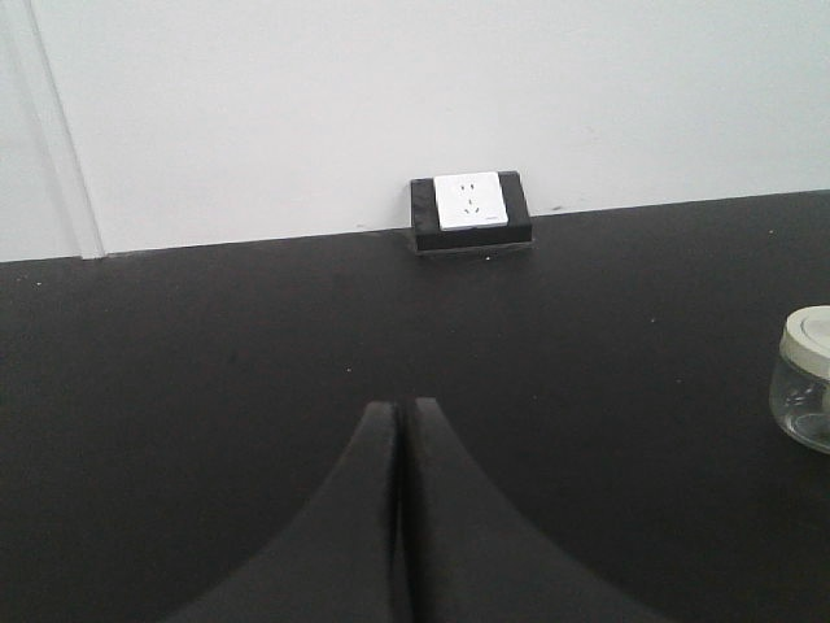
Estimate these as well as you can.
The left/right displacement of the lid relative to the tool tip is 26.5cm to the right.
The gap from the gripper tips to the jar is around 40.6cm.
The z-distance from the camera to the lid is 41.5cm.
